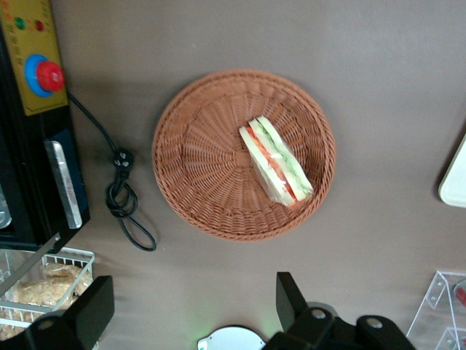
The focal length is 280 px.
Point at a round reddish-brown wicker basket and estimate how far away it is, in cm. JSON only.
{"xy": [197, 161], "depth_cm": 49.7}
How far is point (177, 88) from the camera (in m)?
0.461
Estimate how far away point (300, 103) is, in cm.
41.1
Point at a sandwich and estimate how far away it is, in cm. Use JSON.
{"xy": [277, 161], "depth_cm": 41.0}
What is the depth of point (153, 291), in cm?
65.3
